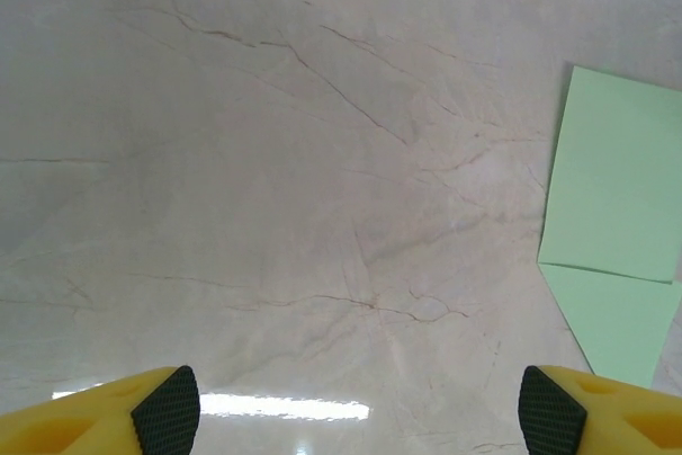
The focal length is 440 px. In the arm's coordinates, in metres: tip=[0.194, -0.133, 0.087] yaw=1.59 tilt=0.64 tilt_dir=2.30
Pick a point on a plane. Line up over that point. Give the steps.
Plane: at (621, 193)
Going straight down, the gripper lands at: (253, 313)
Error right in the image ≈ 0.212 m
Error up in the image ≈ 0.042 m
Image right, in the arm's axes = (cos(yaw), sin(yaw)) = (cos(1.59), sin(1.59)) = (-0.019, 1.000)
Image up, in the arm's axes = (-sin(yaw), cos(yaw)) = (-1.000, -0.019)
Move = error right × image right + error up × image up = 0.212 × (-0.019, 1.000) + 0.042 × (-1.000, -0.019) = (-0.046, 0.211) m
Target = tip + move = (0.194, -0.133) + (-0.046, 0.211) = (0.148, 0.078) m
Distance to move = √((-0.046)² + 0.211²) = 0.216 m
Lined up already (within 0.02 m)? 0.216 ≥ 0.02, so no
